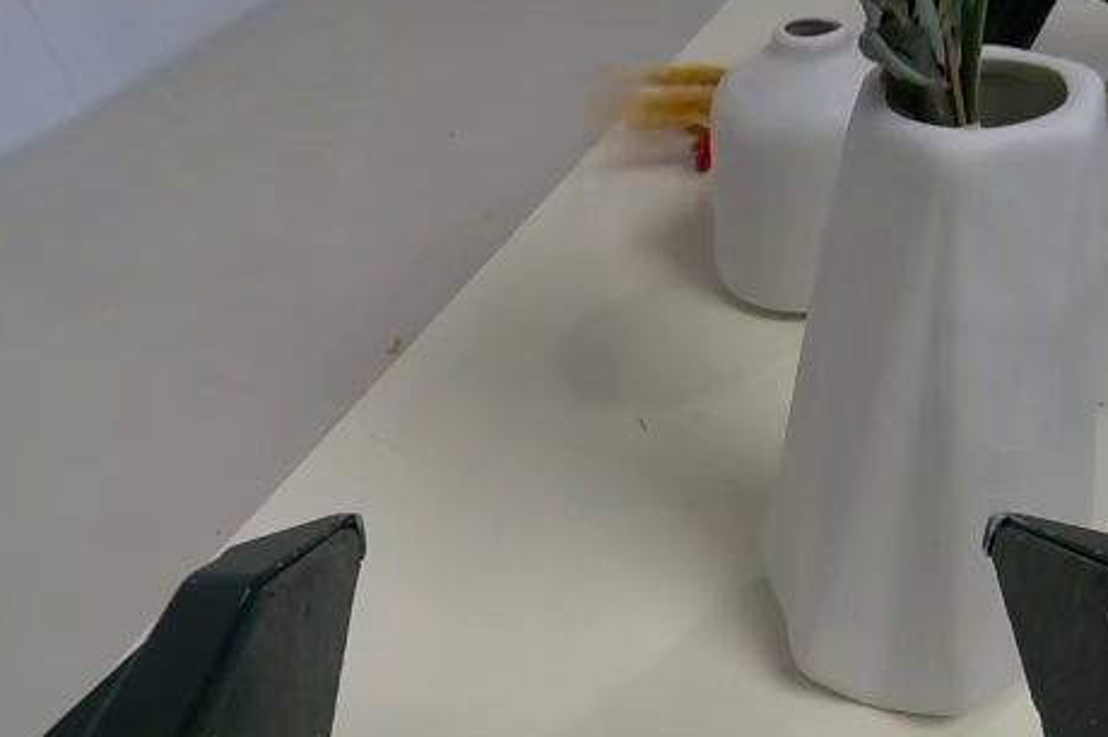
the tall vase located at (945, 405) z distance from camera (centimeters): 17.1
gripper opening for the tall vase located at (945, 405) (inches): 2.2
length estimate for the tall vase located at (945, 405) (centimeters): 13.7
